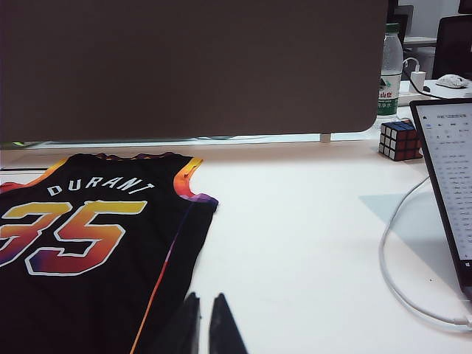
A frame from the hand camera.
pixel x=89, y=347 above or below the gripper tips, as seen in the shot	below
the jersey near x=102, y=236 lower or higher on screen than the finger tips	higher
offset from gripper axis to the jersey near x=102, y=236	0.18 m to the left / 0.21 m down
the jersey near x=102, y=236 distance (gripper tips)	0.38 m
